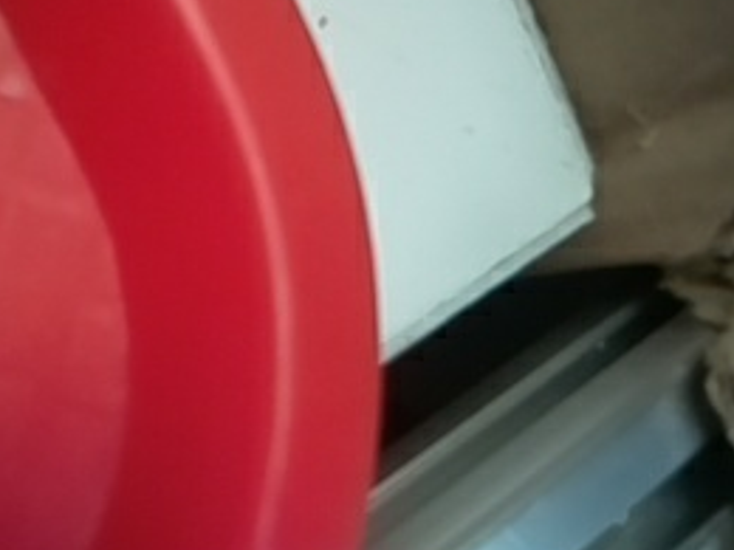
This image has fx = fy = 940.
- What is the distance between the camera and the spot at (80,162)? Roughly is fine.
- roughly 3 inches
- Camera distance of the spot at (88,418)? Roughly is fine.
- roughly 3 inches
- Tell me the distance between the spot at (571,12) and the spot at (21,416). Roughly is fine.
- roughly 3 inches
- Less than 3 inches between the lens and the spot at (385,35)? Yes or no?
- no
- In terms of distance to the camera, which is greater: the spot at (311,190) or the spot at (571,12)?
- the spot at (571,12)
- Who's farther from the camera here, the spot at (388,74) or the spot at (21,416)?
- the spot at (388,74)
